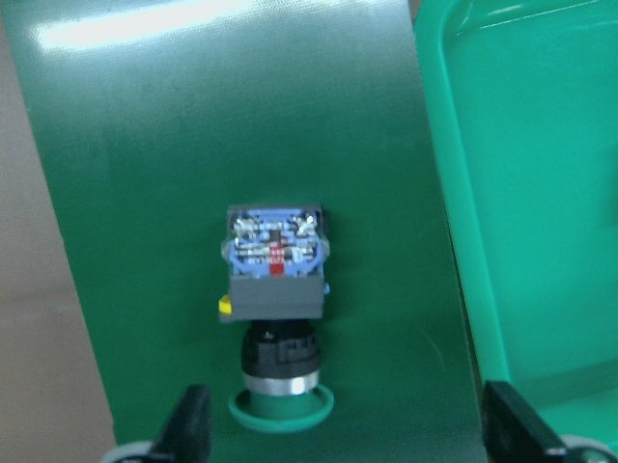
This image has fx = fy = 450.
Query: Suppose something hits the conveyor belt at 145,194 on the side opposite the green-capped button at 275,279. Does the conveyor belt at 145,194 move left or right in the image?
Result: right
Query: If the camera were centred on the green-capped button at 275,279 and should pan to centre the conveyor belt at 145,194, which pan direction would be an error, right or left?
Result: right
